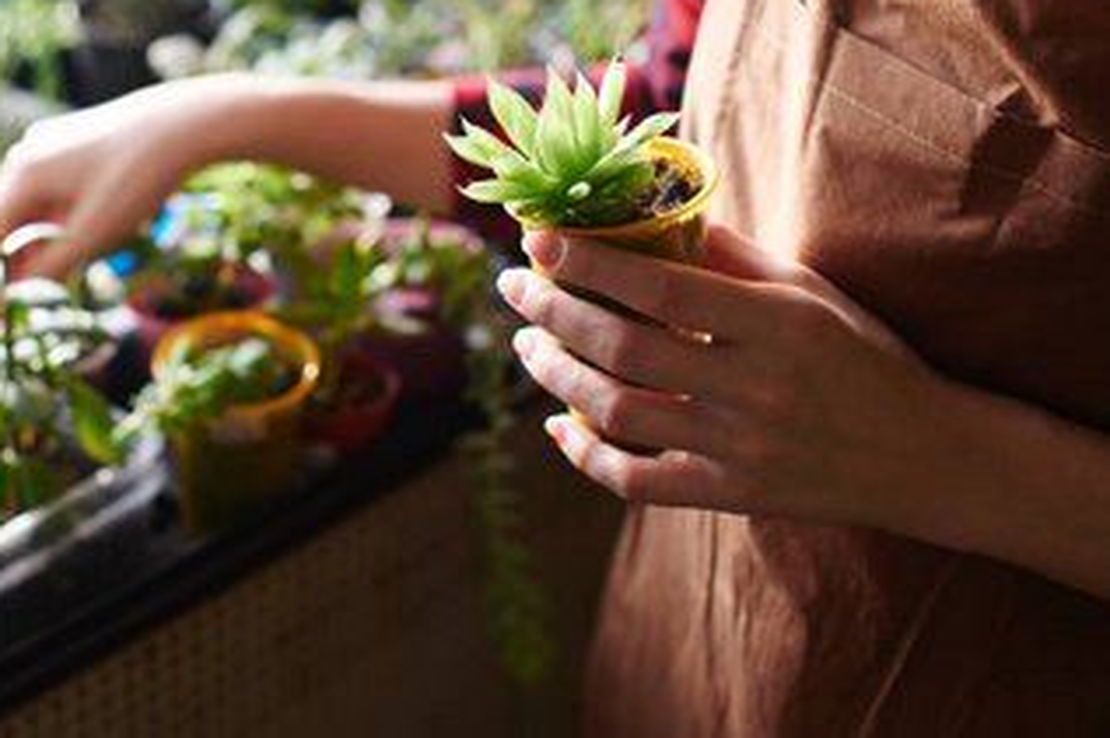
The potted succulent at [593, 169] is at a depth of 0.683 meters.
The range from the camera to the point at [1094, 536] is 0.720 meters.
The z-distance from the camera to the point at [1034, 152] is 0.712 meters.
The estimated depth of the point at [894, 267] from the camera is 0.751 meters.
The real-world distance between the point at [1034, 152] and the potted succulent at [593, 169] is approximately 0.147 meters.
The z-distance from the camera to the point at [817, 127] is 0.763 meters.
